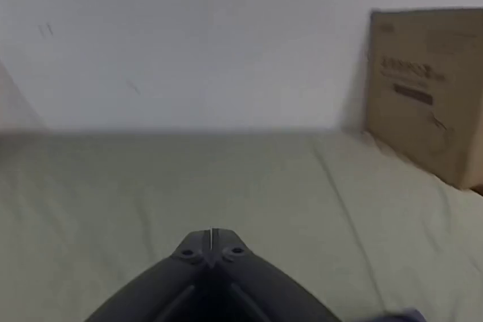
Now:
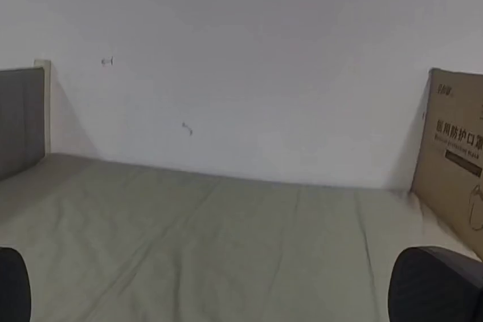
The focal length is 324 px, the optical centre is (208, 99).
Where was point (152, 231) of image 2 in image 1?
[112, 189]
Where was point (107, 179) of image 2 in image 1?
[58, 148]
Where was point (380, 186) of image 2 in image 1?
[332, 126]
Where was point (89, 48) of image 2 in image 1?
[25, 17]
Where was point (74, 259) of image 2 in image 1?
[35, 228]
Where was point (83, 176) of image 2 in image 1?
[32, 149]
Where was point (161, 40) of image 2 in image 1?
[99, 0]
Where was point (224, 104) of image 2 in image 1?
[169, 59]
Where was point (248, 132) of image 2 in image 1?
[195, 85]
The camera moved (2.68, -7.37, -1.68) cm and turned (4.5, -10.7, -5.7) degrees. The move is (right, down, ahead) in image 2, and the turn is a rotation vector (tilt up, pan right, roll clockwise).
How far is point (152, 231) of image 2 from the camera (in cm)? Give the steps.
Match in image 1: (112, 189)
Lens distortion: too large to triangulate
Depth by eye ≈ 75.6 cm
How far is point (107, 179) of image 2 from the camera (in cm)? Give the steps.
Match in image 1: (58, 148)
Lens distortion: too large to triangulate
Depth by eye ≈ 105.6 cm
